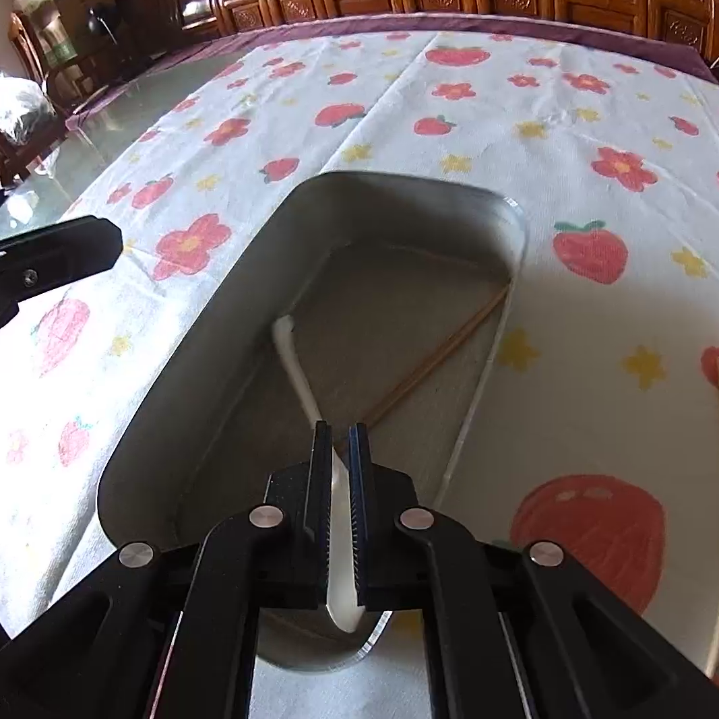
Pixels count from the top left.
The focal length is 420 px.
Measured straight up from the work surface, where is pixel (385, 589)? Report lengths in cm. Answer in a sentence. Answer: Its height is 9.7 cm.
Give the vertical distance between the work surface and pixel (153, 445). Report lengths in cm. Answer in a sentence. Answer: Its height is 3.9 cm.
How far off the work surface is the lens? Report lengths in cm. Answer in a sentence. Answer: It's 17.7 cm up.
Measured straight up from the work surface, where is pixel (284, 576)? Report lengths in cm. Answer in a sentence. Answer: Its height is 10.0 cm.
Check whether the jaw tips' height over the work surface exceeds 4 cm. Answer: yes
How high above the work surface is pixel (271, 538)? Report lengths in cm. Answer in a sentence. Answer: Its height is 9.8 cm.
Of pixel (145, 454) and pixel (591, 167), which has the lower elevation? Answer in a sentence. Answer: Pixel (591, 167) is lower.
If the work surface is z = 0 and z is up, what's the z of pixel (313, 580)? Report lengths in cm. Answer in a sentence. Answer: Its height is 9.9 cm.
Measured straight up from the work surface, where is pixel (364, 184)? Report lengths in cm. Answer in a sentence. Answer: It's 4.7 cm up.
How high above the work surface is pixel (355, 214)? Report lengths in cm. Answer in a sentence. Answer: It's 2.7 cm up.
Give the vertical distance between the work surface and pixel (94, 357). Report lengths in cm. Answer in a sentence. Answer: It's 0.0 cm up.
